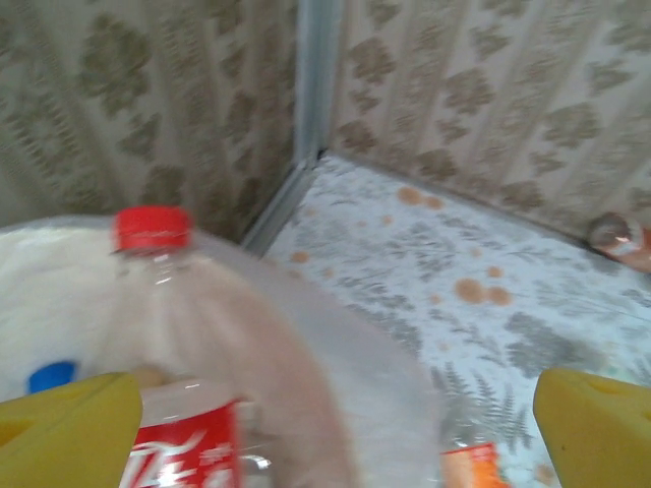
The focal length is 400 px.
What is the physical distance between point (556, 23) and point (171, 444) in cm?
54.0

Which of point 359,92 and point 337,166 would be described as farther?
point 337,166

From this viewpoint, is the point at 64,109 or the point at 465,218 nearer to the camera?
the point at 64,109

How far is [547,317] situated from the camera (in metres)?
0.526

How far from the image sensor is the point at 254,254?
1.810ft

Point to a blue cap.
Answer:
(51, 376)

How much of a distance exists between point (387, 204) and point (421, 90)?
0.565ft

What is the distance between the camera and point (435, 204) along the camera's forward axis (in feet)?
2.062

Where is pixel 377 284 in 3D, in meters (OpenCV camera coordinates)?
(0.066, 0.053, 0.534)

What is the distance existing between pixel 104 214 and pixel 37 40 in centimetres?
13.9

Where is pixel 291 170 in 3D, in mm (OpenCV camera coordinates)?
(-65, -129, 686)

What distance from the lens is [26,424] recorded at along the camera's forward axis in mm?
67

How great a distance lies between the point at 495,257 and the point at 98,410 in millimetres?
577

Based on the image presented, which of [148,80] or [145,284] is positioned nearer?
[145,284]

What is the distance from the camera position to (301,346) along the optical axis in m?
0.166

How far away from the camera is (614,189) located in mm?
553

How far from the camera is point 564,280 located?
565 millimetres

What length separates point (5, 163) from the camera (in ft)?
0.775

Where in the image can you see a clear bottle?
[173, 336]
